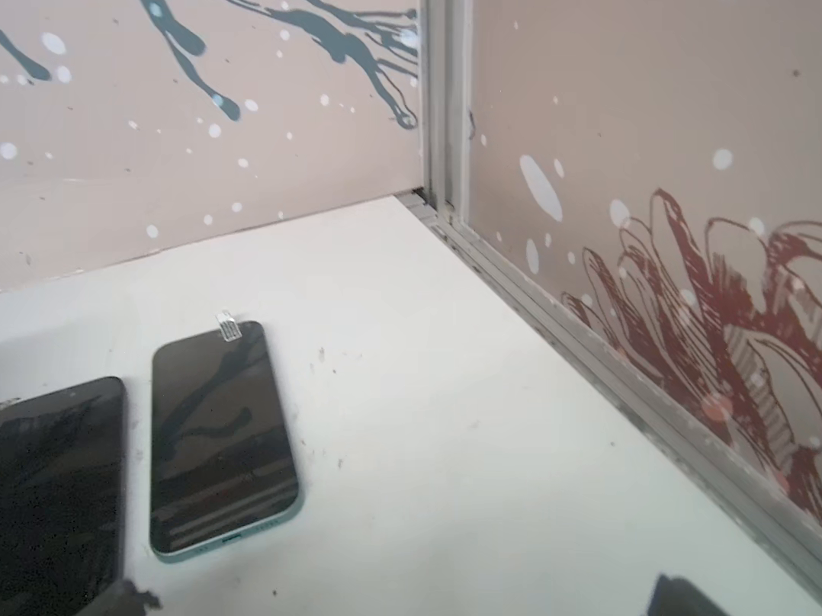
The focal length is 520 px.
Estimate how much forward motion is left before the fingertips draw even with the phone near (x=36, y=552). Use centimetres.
10.2 cm
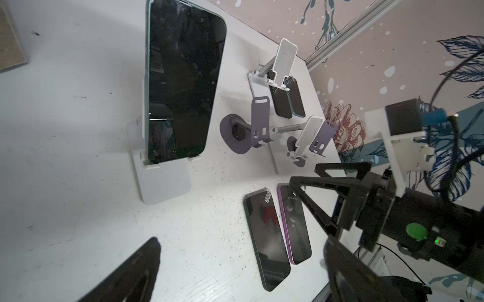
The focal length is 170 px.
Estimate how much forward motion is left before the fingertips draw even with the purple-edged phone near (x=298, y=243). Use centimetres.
17.4 cm
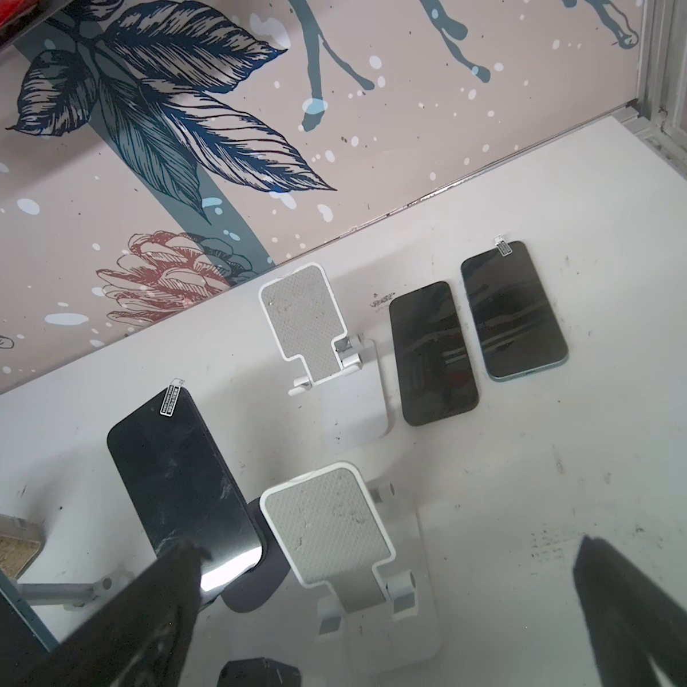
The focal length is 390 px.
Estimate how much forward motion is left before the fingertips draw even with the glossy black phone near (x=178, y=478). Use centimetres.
15.7 cm
